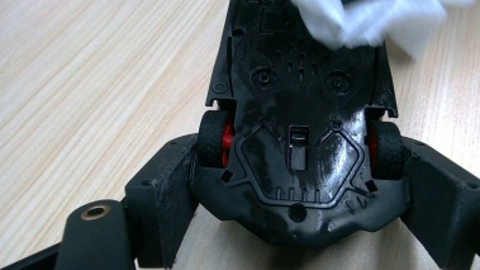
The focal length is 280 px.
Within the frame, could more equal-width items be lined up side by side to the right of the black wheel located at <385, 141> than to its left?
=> no
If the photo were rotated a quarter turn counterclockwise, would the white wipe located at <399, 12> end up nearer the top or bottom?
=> top
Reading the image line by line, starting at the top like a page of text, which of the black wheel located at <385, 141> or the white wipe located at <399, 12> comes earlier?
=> the white wipe
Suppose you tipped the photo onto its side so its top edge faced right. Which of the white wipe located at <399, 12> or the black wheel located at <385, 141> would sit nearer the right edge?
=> the white wipe
